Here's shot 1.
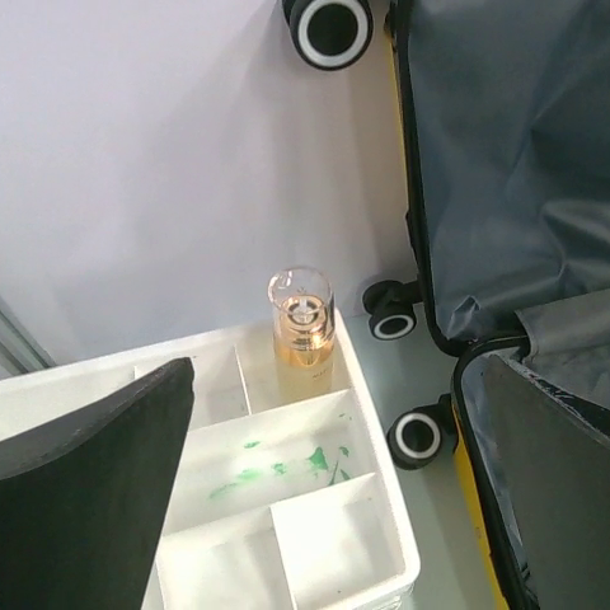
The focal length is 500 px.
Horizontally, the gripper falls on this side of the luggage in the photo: left
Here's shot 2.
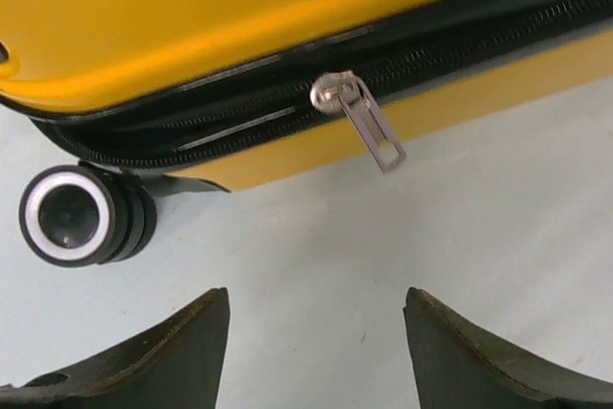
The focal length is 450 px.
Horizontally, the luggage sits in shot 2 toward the left.
